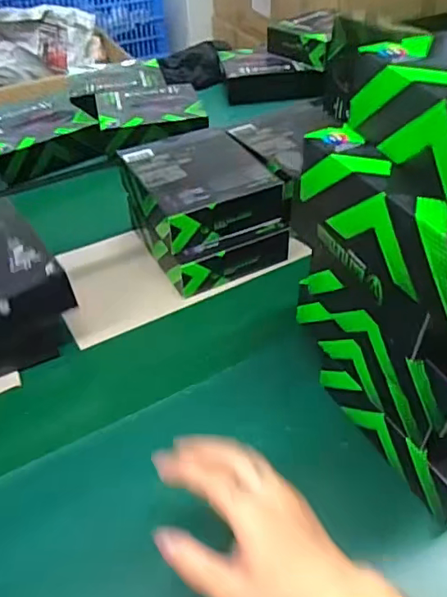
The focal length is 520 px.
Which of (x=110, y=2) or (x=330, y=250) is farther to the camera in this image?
(x=110, y=2)

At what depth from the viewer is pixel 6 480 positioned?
46.4cm

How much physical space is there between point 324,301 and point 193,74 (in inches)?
30.63

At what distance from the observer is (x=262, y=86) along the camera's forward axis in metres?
1.035

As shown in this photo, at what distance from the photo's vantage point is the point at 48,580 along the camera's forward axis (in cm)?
44.3

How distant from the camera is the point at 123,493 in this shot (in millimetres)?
503

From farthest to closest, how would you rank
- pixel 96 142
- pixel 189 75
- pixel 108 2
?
pixel 108 2 > pixel 189 75 > pixel 96 142

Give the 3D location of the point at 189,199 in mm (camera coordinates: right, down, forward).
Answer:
(-41, -117, 629)

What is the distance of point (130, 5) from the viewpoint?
1.736 m

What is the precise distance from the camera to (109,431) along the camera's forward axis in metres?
0.512

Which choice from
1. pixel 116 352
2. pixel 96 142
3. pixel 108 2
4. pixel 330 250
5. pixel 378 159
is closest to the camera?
pixel 378 159

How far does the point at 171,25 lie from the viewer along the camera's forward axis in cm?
181.0

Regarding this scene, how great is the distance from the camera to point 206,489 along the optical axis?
0.335m

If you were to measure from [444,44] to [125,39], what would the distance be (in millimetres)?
1665

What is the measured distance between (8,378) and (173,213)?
26.6 cm

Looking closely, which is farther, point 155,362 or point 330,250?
point 155,362

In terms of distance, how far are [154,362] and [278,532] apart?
37.5 cm

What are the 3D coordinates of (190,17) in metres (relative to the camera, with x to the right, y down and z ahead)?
(-0.110, -0.943, 1.806)

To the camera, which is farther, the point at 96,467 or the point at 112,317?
the point at 112,317

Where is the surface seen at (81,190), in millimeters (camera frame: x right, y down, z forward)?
(-239, -180, 891)

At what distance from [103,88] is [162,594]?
2.813 ft

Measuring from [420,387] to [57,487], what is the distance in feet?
1.084

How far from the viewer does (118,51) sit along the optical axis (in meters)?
1.687
